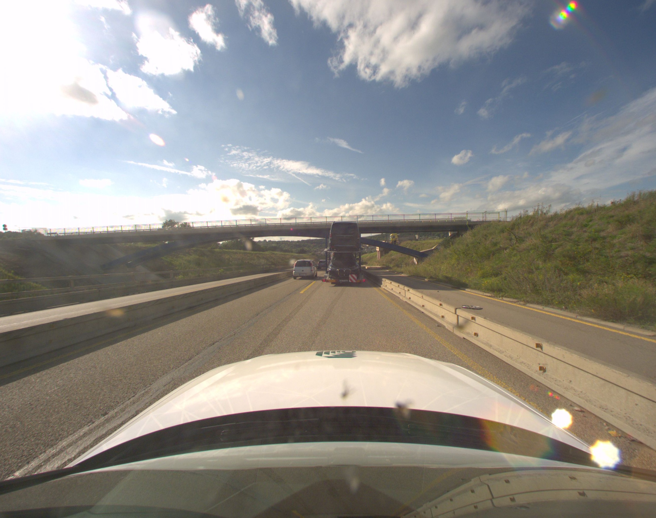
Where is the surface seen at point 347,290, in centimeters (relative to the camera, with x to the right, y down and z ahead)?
(76, 161, 1216)

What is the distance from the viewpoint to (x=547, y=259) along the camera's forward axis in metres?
12.6

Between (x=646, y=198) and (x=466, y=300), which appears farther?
(x=646, y=198)

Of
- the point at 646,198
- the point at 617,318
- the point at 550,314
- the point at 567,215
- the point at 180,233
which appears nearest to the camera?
the point at 617,318

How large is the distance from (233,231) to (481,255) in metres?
35.2

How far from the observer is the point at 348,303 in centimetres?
847

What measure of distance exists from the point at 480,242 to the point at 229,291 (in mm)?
21487

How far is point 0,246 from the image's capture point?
39.0 metres

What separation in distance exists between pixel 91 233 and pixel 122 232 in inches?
212

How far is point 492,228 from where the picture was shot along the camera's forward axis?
23.4 meters

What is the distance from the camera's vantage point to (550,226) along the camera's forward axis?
54.2 ft

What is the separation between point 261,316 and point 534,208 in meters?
22.3

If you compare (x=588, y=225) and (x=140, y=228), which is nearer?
(x=588, y=225)

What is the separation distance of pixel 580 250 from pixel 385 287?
8.85 metres

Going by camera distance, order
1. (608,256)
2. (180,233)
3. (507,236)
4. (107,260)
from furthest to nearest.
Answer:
(107,260) → (180,233) → (507,236) → (608,256)

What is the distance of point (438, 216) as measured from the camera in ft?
127

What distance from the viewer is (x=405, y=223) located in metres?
38.9

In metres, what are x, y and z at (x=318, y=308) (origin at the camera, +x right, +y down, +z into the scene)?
(-0.45, 1.58, 7.67)

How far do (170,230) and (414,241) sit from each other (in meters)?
52.1

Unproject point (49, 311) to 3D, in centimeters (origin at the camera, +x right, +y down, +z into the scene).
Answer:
(-1039, 195, 900)

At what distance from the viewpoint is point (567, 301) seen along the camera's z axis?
7.12 m

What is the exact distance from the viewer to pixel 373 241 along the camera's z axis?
4184 cm

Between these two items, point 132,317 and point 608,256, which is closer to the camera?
point 132,317
